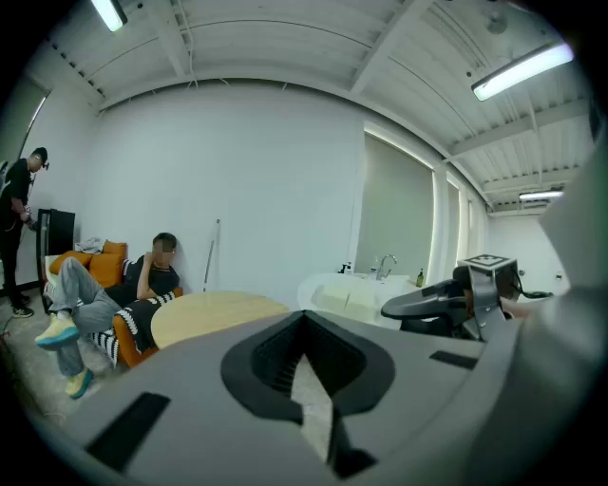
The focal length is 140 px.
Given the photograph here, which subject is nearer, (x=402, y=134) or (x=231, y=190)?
(x=231, y=190)

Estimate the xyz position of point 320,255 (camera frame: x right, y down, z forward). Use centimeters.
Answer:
(13.9, 11.6, 120.8)

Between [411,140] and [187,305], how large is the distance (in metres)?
2.77

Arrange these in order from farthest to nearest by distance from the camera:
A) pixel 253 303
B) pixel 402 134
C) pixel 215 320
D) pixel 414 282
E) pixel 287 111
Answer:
pixel 402 134 → pixel 414 282 → pixel 287 111 → pixel 253 303 → pixel 215 320

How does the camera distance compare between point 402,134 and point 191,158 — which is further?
point 402,134

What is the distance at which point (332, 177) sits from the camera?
3.946 ft

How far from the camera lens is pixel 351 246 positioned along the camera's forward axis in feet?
4.14

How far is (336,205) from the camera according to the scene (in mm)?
1221

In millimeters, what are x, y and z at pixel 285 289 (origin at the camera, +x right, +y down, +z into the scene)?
(-157, 392, 1158)

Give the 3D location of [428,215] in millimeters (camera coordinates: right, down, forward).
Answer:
(1821, -386, 1691)

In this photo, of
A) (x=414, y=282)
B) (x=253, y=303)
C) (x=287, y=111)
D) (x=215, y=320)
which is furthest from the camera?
(x=414, y=282)

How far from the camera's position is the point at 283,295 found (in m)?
1.16

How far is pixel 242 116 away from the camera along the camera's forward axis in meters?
1.01

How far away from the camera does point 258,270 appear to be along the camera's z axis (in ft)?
3.63

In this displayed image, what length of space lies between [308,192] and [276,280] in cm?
78.0

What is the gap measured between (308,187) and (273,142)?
20.03 inches

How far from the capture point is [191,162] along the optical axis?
947 millimetres

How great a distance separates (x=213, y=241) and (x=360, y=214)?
1.28 meters

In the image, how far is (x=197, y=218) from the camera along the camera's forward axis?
0.99 m

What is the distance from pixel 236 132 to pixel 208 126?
296 millimetres

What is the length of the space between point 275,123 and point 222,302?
1.46 meters

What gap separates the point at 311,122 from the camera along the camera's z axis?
1140 millimetres

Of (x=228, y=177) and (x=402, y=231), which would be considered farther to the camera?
(x=402, y=231)
